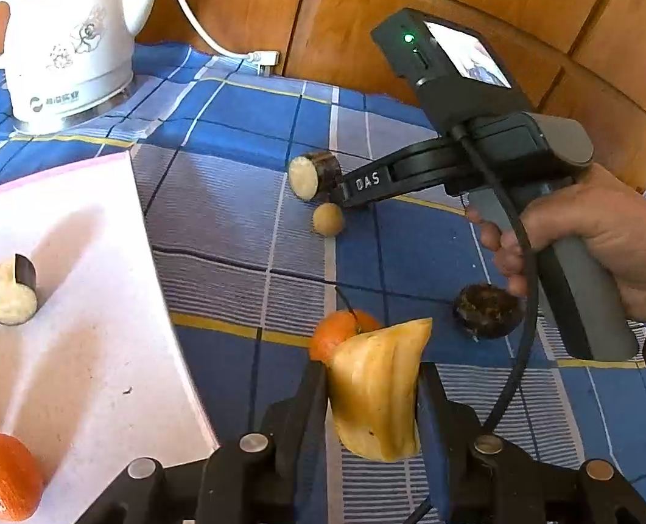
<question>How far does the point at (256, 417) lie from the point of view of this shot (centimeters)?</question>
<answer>Roughly 17.2 cm from the viewpoint.</answer>
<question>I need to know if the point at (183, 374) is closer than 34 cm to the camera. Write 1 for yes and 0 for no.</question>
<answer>1</answer>
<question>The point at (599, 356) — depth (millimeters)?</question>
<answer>Roughly 146 mm from the viewpoint.</answer>
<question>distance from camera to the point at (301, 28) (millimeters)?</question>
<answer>425 mm or so.</answer>
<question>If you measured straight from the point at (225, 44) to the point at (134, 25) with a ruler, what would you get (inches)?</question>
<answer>Close to 6.6 in.</answer>
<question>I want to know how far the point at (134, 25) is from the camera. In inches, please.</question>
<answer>Maybe 11.3 in.</answer>
